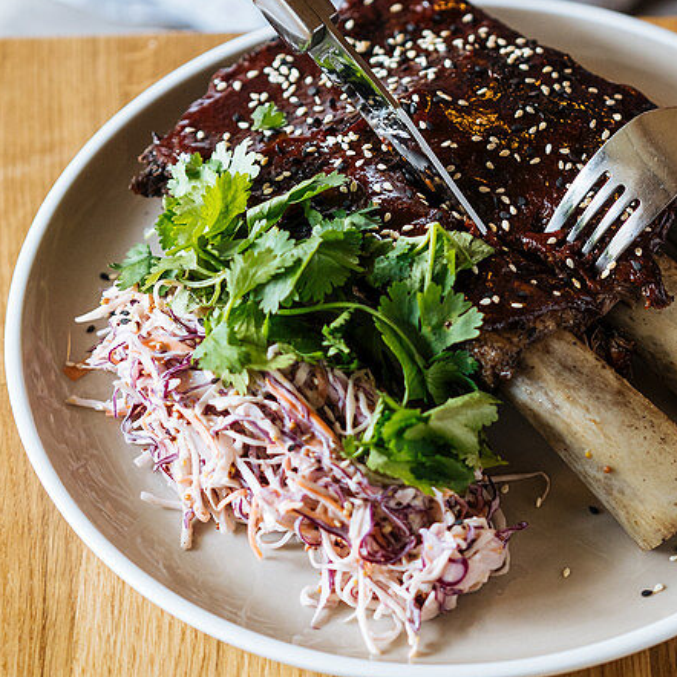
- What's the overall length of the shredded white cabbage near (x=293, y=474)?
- around 14 centimeters
